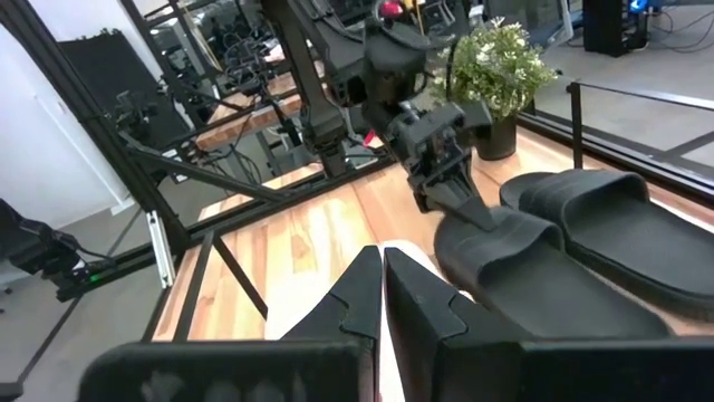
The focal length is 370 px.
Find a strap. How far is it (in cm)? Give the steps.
Location: (486, 247)
Endpoints: (454, 250), (550, 222)
Size in the image = sqrt((550 - 454)^2 + (250 - 222)^2) = 100 px
True size ≈ 8.9 cm
Depth = focal length * true size / size in the image = 370 * 8.9 / 100 = 32.9 cm
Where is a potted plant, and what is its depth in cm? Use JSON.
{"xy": [499, 68], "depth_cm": 53.7}
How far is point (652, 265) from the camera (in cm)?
29.6
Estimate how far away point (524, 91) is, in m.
0.541
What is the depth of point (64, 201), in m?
3.663
